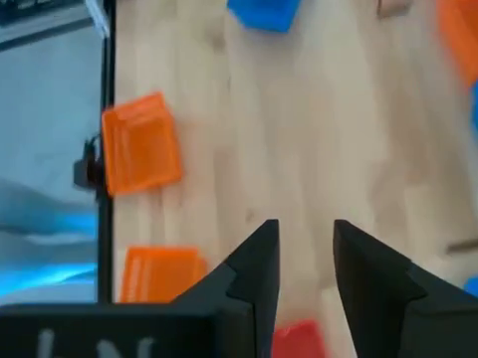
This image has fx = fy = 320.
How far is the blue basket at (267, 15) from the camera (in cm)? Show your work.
Physical size ≈ 10.4 cm
Edges: (236, 16), (294, 16)
Size in pixels = 294 - 236 = 58 px
Distance = focal length × physical size / size in pixels = 320 × 10.4 / 58 = 57.4 cm
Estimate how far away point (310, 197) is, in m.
0.497
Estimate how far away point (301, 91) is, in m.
0.542
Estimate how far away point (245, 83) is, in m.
0.568
